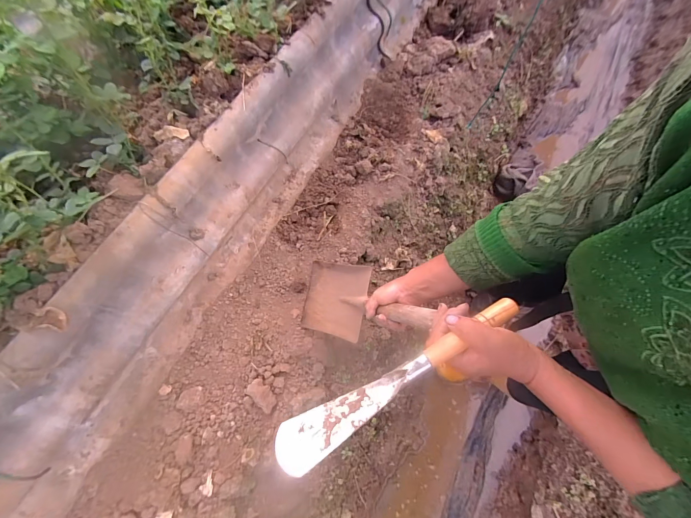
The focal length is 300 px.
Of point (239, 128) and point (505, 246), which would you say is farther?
point (239, 128)

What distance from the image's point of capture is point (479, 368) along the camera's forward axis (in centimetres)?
32.9

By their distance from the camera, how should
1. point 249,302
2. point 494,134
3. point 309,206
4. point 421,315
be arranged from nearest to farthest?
point 421,315 → point 249,302 → point 309,206 → point 494,134

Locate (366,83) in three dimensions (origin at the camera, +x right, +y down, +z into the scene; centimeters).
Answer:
(7.1, -60.7, 105.2)

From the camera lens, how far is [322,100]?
0.907m

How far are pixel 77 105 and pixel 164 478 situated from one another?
0.864m

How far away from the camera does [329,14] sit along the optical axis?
0.854 metres

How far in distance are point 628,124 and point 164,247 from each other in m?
0.753

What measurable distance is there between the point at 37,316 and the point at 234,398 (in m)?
0.410

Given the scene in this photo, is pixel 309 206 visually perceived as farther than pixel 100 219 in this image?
Yes

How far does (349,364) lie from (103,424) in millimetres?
579

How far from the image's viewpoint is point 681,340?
19.9cm

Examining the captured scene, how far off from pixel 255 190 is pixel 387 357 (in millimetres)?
611

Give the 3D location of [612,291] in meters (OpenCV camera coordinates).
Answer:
(0.226, 0.027, 0.258)

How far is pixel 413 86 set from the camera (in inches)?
43.55

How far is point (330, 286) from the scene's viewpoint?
30.79 inches

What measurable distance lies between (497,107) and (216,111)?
1.144 metres

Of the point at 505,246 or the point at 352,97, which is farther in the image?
the point at 352,97

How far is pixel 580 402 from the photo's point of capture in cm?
30.4

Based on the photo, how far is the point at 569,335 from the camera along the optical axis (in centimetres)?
51.1

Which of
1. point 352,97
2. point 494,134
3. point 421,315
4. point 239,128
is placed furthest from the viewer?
point 494,134

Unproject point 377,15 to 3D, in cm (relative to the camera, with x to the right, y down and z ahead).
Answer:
(10.7, -80.6, 100.8)

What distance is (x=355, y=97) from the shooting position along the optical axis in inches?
41.29
